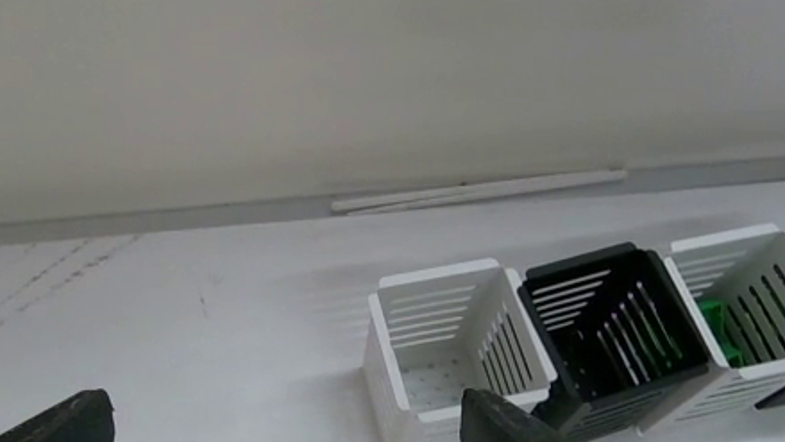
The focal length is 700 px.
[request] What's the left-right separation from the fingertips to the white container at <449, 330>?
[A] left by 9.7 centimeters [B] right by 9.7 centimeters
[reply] B
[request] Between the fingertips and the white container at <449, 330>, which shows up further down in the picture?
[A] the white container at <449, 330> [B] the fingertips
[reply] B
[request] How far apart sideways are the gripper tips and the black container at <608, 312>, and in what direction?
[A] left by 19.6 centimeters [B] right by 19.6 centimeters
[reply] B
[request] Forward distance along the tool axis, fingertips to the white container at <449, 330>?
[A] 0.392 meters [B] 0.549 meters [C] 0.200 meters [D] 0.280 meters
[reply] C
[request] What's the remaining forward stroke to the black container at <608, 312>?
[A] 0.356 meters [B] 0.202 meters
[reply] B
